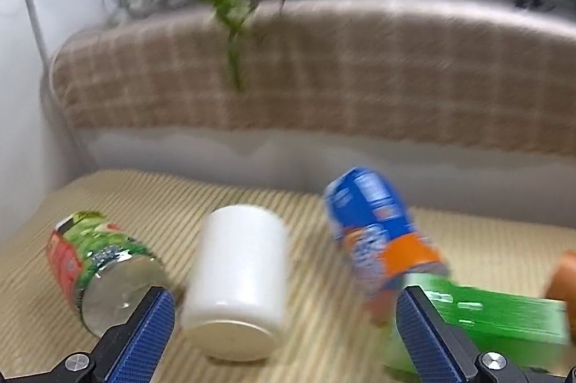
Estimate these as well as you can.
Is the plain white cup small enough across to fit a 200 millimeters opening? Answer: Yes.
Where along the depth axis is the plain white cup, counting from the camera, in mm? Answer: 196 millimeters.
